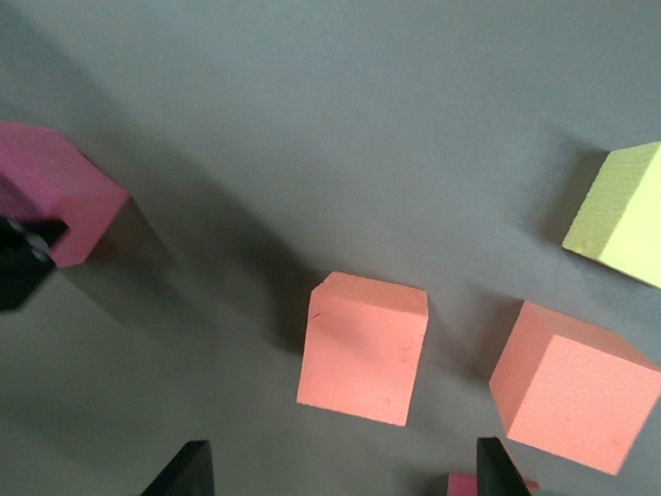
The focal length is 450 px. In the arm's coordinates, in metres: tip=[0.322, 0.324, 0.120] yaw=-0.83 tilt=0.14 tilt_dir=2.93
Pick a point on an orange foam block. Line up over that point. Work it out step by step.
Orange foam block: at (365, 323)
Where the gripper would land: (366, 375)
Error right in the picture ≈ 0.000 m
Error up in the picture ≈ 0.028 m
Picture right, in the arm's axes = (cos(yaw), sin(yaw)) = (cos(-0.83), sin(-0.83)) = (0.675, -0.738)
Picture up, in the arm's axes = (-sin(yaw), cos(yaw)) = (0.738, 0.675)
Move = error right × picture right + error up × picture up = 0.000 × (0.675, -0.738) + 0.028 × (0.738, 0.675) = (0.021, 0.019) m
Goal = tip + move = (0.322, 0.324) + (0.021, 0.019) = (0.343, 0.343) m
Length of the move = √(0.021² + 0.019²) = 0.028 m
Lined up before the move (within 0.02 m)? 0.028 ≥ 0.02, so no
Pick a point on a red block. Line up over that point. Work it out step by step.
Red block: at (50, 181)
Where the gripper would land: (366, 375)
Error right in the picture ≈ -0.158 m
Error up in the picture ≈ 0.098 m
Picture right, in the arm's axes = (cos(yaw), sin(yaw)) = (cos(-0.83), sin(-0.83)) = (0.675, -0.738)
Picture up, in the arm's axes = (-sin(yaw), cos(yaw)) = (0.738, 0.675)
Move = error right × picture right + error up × picture up = -0.158 × (0.675, -0.738) + 0.098 × (0.738, 0.675) = (-0.034, 0.183) m
Goal = tip + move = (0.322, 0.324) + (-0.034, 0.183) = (0.288, 0.507) m
Length of the move = √((-0.034)² + 0.183²) = 0.186 m
Lined up before the move (within 0.02 m)? 0.186 ≥ 0.02, so no
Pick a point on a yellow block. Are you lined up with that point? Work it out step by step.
Yellow block: at (660, 218)
Where the gripper would land: (366, 375)
Error right in the picture ≈ 0.134 m
Error up in the picture ≈ 0.078 m
Picture right, in the arm's axes = (cos(yaw), sin(yaw)) = (cos(-0.83), sin(-0.83)) = (0.675, -0.738)
Picture up, in the arm's axes = (-sin(yaw), cos(yaw)) = (0.738, 0.675)
Move = error right × picture right + error up × picture up = 0.134 × (0.675, -0.738) + 0.078 × (0.738, 0.675) = (0.148, -0.046) m
Goal = tip + move = (0.322, 0.324) + (0.148, -0.046) = (0.470, 0.278) m
Length of the move = √(0.148² + (-0.046)²) = 0.155 m
Lined up (within 0.02 m)? 0.155 ≥ 0.02, so no
